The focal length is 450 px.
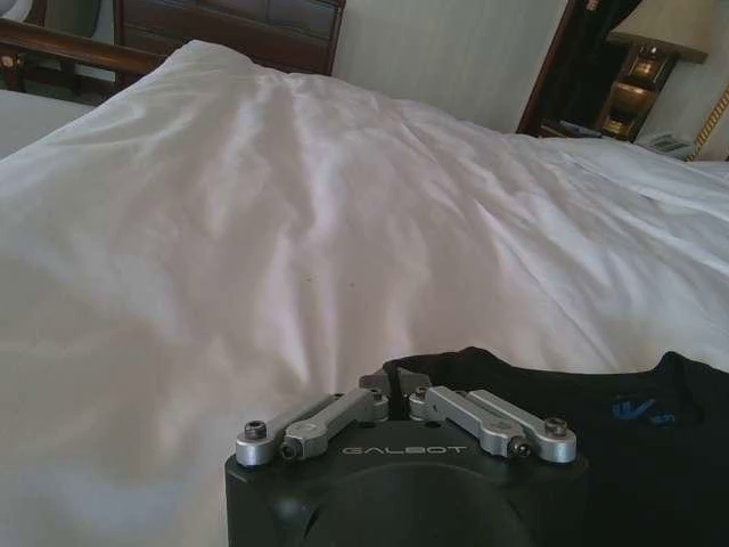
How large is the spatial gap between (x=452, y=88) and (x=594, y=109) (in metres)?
1.049

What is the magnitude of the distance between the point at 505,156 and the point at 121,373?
36.40 inches

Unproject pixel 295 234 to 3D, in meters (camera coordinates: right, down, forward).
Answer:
(-0.057, -0.037, 0.365)

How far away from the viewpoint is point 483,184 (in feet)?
2.287

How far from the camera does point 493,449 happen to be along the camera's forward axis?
0.133 meters

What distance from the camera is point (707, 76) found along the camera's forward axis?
6.687ft

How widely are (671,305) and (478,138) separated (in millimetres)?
773

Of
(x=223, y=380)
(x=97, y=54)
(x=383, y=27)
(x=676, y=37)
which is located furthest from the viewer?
(x=383, y=27)

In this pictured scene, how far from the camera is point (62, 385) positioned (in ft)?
0.609

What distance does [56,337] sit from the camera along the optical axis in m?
0.208

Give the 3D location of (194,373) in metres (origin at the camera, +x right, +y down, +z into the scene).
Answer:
(-0.086, 0.047, 0.225)

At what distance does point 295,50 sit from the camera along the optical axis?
8.190 feet

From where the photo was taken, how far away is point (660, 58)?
6.829 feet

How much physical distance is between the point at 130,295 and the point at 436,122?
1.020 metres

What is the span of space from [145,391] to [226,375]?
0.039 metres

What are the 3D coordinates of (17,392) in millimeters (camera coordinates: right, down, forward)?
(-135, 44, 173)

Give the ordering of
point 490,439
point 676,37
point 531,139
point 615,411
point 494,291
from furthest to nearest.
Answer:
point 676,37, point 531,139, point 494,291, point 615,411, point 490,439

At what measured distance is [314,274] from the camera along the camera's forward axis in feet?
1.071

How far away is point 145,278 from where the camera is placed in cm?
26.6

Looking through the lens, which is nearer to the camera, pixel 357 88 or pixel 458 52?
pixel 357 88

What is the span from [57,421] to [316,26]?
2709 millimetres

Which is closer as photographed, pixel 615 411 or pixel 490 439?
pixel 490 439
